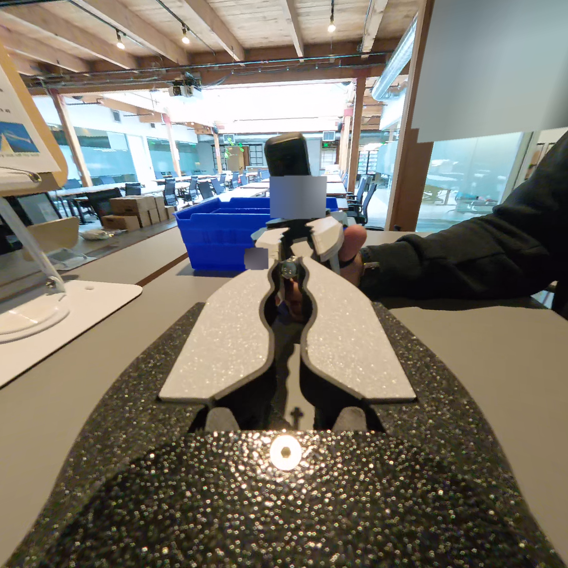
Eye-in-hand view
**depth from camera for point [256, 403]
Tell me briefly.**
The range from the camera to point [256, 403] is 7.2 centimetres.

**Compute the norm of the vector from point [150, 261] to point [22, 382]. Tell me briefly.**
Point [150, 261] and point [22, 382] are 30.7 centimetres apart.

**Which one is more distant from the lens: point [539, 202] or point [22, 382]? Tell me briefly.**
Of point [539, 202] and point [22, 382], the camera is farther from point [539, 202].

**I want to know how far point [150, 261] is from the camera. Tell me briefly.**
The estimated depth of point [150, 261] from the camera is 50.4 centimetres.

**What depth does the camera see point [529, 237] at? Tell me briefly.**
The z-distance from the camera to point [529, 237] is 31.6 centimetres.

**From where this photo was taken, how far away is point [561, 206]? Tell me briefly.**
Point [561, 206] sits 29.3 centimetres from the camera.

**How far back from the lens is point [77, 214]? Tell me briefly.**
Point [77, 214] lies at roughly 480.6 centimetres from the camera.

